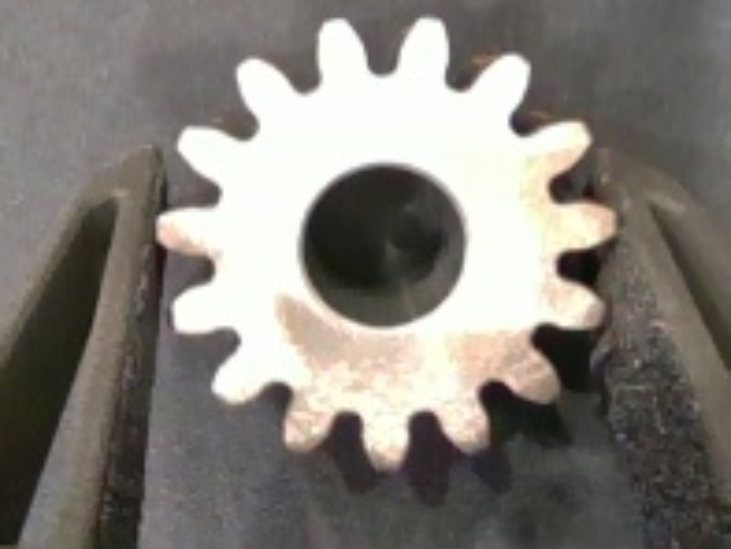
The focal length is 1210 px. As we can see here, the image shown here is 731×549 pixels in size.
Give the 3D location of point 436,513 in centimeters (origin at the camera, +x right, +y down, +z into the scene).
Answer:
(0.8, 2.8, 14.5)

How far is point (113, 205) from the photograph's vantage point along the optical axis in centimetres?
11.1

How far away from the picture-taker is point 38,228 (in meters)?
0.140

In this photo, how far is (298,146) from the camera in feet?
0.374

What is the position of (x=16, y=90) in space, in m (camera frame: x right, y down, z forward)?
(-0.041, -0.022, 0.138)

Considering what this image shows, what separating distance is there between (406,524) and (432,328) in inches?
1.55

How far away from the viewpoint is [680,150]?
5.42 inches

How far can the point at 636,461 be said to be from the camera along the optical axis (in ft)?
0.363

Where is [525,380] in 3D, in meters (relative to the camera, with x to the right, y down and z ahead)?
(0.015, 0.010, 0.117)

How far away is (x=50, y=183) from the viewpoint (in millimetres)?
139

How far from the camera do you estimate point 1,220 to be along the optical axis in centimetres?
14.0

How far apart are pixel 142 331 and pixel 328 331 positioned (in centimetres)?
2.0

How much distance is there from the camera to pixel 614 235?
4.57 inches

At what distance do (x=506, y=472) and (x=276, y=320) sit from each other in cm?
4.3

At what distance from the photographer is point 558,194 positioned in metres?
0.134
